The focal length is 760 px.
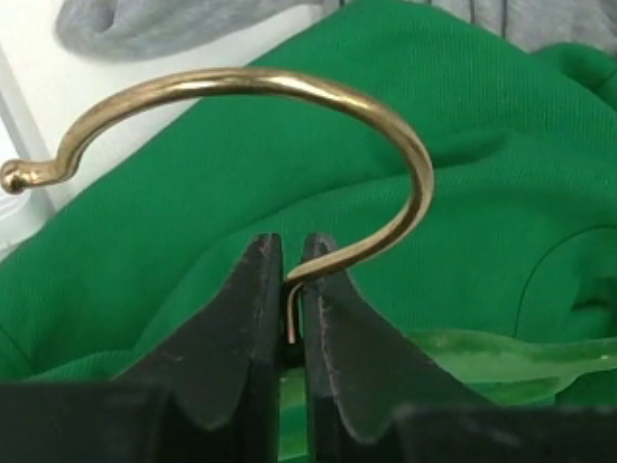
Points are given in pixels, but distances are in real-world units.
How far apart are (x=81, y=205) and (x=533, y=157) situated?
176mm

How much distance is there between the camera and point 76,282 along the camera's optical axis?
0.30 meters

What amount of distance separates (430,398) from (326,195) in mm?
211

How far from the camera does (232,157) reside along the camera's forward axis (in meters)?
0.31

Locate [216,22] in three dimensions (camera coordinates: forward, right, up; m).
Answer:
(0.328, -0.041, 0.093)

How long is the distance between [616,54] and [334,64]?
12.7cm

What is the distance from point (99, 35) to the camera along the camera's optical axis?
1.033 ft

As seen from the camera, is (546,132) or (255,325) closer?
(255,325)

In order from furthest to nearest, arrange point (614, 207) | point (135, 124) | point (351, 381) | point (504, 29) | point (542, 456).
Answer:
point (135, 124)
point (504, 29)
point (614, 207)
point (351, 381)
point (542, 456)

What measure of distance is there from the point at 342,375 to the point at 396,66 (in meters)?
0.23

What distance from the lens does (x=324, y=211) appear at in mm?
282

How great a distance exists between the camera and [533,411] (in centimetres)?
3.4

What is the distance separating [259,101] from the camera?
0.31m

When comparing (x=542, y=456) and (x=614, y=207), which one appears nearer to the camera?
(x=542, y=456)

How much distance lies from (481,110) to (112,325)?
0.536ft

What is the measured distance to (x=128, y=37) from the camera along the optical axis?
1.053 feet

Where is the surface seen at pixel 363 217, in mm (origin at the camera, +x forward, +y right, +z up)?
(279, 20, 6)

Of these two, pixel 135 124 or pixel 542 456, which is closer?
pixel 542 456

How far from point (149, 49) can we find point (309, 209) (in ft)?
0.36

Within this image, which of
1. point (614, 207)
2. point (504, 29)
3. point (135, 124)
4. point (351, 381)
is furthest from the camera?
point (135, 124)

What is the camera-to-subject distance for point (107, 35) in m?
0.31

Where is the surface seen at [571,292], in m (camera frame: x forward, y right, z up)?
(0.303, 0.104, -0.023)

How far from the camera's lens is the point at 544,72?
278 millimetres
